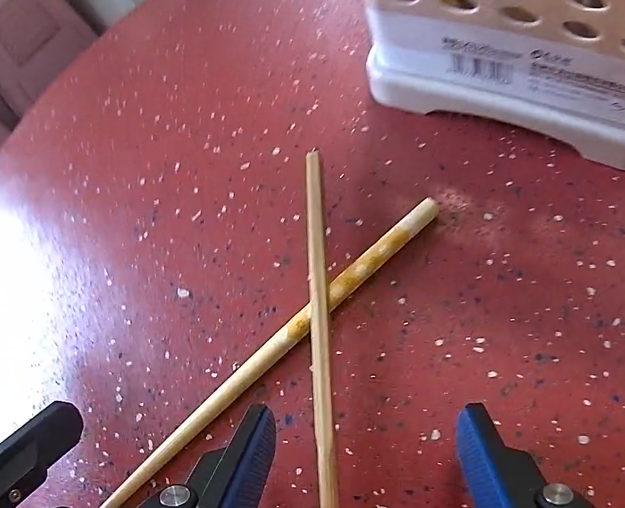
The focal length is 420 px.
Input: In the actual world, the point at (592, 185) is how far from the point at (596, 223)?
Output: 2 cm
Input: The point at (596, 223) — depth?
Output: 15 cm
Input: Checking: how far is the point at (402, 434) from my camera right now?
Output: 13 cm
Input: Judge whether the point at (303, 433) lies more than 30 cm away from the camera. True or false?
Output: false
